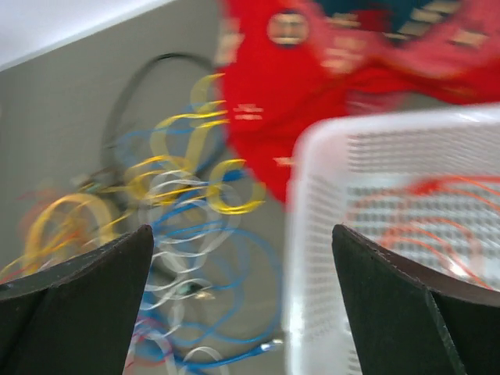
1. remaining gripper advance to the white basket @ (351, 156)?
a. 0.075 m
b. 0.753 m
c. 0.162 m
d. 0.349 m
c. 0.162 m
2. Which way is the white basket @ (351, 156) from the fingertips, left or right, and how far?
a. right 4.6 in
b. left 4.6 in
a. right 4.6 in
